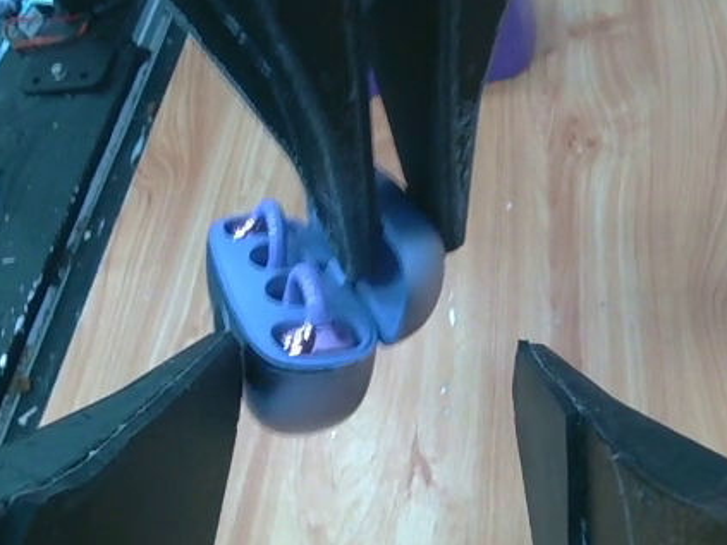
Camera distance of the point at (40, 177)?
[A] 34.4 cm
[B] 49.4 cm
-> [B]
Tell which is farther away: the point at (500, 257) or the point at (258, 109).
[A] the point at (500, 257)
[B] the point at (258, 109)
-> [A]
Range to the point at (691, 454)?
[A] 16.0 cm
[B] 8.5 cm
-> [B]
